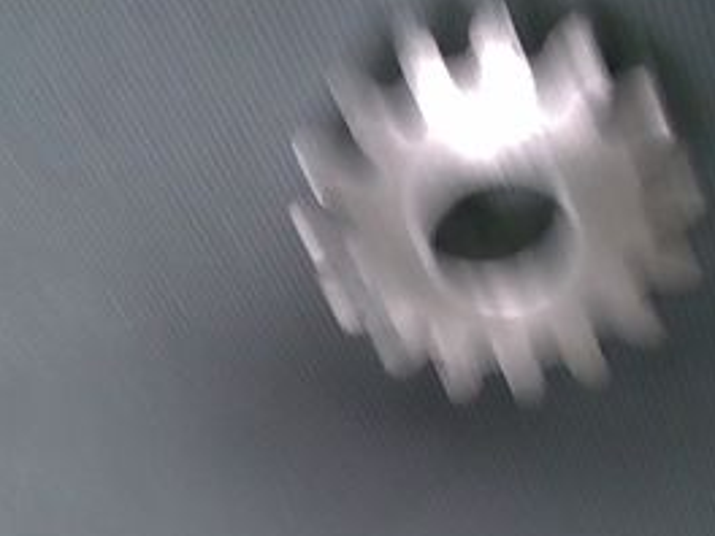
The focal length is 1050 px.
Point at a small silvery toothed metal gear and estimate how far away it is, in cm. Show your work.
Pixel: (499, 220)
Edge pixels: (319, 282), (672, 135)
Span in pixels = sqrt((672 - 319)^2 + (282 - 135)^2) = 382 px
Actual span: about 4.0 cm
Distance from the camera = focal length * actual span / span in pixels = 1050 * 4.0 / 382 = 11.0 cm
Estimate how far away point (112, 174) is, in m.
0.140
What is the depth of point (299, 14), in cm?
12.4
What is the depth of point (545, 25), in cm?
12.1
